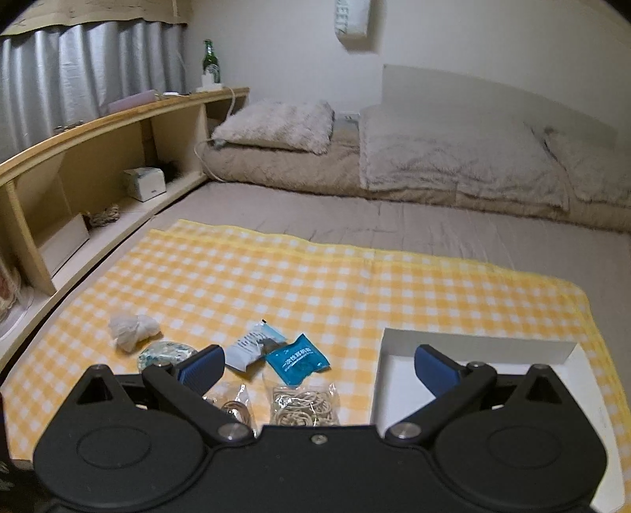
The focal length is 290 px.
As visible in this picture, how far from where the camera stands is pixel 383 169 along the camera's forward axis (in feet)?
2.628

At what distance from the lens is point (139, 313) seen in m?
0.433

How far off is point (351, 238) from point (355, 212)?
0.144m

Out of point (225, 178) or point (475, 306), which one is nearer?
point (475, 306)

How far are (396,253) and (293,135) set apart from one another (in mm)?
532

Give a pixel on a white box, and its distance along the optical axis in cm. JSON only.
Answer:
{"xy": [398, 355], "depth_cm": 38.5}

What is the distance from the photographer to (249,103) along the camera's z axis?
3.647 feet

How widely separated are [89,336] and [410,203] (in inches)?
33.35

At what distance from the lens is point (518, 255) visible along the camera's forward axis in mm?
584

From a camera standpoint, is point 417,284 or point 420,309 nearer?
point 420,309

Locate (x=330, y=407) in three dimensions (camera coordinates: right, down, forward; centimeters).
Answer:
(0.8, 15.0, 30.7)

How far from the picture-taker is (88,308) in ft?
1.374

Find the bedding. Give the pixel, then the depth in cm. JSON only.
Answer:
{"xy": [453, 150], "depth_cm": 78.8}

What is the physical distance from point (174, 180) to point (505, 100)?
1320 mm

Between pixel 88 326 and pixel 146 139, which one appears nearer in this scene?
pixel 88 326

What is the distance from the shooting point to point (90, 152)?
0.619m

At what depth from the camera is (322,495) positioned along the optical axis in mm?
39

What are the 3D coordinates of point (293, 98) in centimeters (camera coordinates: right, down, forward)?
(-10.9, -65.0, 94.1)

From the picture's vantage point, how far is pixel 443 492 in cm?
3.7
